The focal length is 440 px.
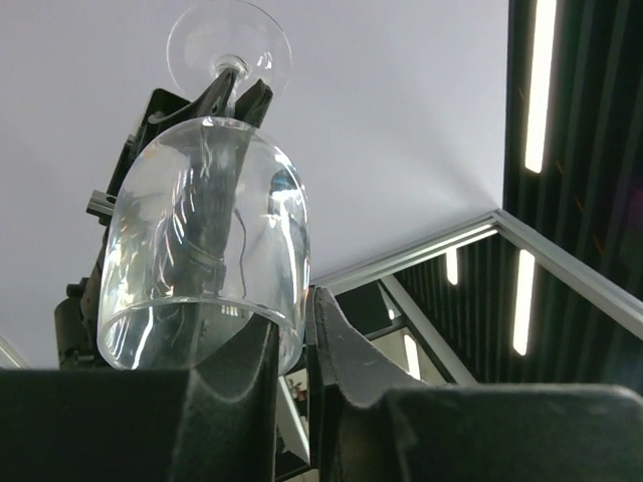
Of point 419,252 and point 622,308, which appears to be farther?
point 419,252

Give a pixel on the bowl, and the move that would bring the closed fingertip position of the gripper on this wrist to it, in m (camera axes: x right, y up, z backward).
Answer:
(202, 251), offset (-0.029, 0.016, 0.016)

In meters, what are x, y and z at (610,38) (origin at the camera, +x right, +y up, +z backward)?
(1.142, 0.803, -1.765)

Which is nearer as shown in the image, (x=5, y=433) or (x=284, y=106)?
(x=5, y=433)

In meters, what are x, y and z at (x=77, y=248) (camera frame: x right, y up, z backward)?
(-0.383, -0.012, -0.660)

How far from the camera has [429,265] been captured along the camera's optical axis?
4221 millimetres

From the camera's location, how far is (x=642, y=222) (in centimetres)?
189.9

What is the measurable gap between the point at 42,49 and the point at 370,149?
0.48 m

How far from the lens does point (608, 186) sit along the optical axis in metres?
2.00

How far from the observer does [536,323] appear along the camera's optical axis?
289.3cm

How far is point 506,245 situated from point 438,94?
2.46 m

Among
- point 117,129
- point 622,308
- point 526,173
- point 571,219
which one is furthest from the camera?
point 526,173

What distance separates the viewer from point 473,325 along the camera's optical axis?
379.4 cm

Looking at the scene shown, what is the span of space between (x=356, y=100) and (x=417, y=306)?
408.5cm

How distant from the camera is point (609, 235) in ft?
6.80

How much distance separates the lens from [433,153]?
76.0 centimetres

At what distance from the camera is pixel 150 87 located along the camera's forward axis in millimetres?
574

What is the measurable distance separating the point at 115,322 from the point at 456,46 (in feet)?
2.24
